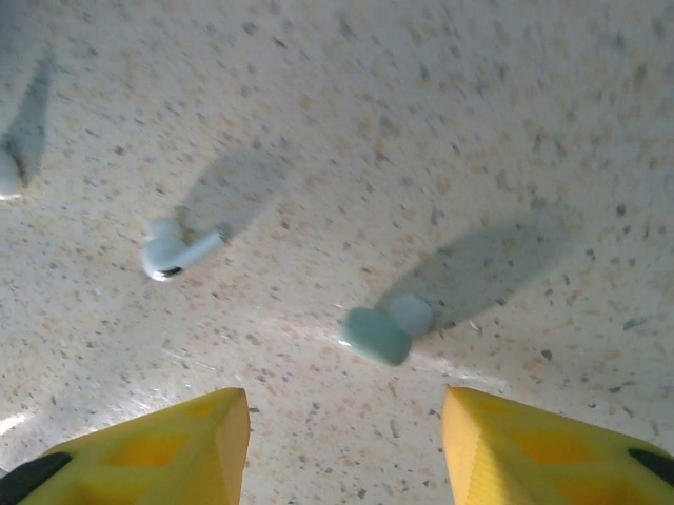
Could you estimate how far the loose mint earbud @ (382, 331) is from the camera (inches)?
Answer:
4.5 inches
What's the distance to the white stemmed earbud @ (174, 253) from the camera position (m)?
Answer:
0.141 meters
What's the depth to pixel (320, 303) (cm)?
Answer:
13.3 centimeters
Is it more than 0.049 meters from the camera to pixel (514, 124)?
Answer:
yes
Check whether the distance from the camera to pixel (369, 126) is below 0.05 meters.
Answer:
no
